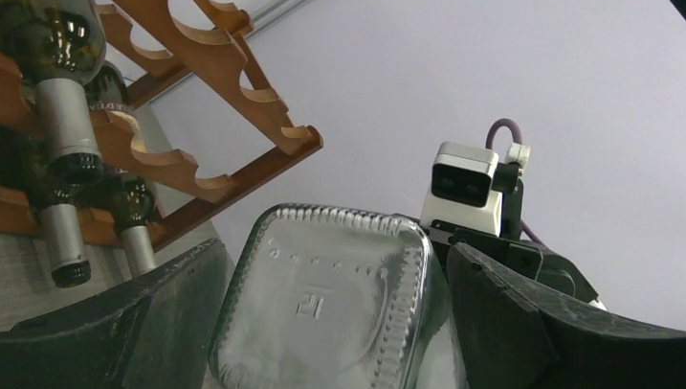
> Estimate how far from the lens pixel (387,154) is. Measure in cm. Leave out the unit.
77.9
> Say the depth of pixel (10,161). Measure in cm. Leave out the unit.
34.1
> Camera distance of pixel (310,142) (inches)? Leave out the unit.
19.4
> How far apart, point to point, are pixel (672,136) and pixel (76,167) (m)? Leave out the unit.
0.889
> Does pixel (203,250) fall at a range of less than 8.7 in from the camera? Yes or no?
Yes
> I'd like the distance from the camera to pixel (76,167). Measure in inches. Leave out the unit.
9.8
